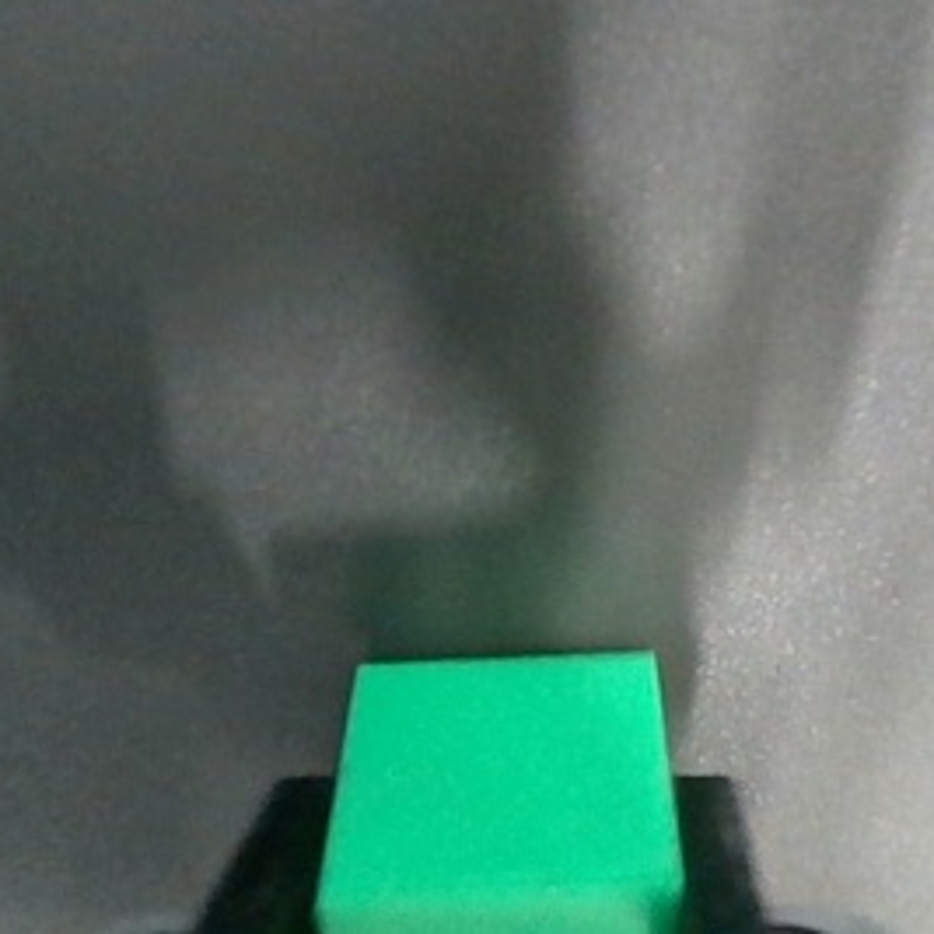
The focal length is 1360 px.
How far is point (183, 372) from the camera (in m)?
0.140
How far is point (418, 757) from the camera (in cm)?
14.1
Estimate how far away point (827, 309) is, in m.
0.142
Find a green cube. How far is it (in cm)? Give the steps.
Location: (498, 900)
Opposite edges: (318, 898), (682, 880)
Size in the image = √((682 - 318)² + (898 - 880)²) = 364 px
Real size ≈ 3.4 cm
Depth = focal length × real size / size in the image = 1360 × 3.4 / 364 = 12.7 cm
